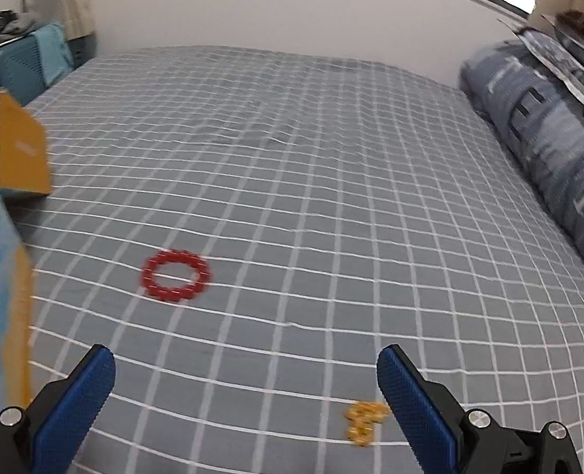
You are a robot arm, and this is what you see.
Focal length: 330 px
> Point to the checked bed cover. Answer "unknown" if you can't see it.
(293, 153)
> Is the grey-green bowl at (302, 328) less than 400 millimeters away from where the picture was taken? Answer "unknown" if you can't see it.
unknown
> So is pixel (205, 424) further from the camera than 400 millimeters, would you say?
No
> I want to know how far pixel (523, 175) is from the camera. Reply in plain English.
Roughly 706 millimeters.
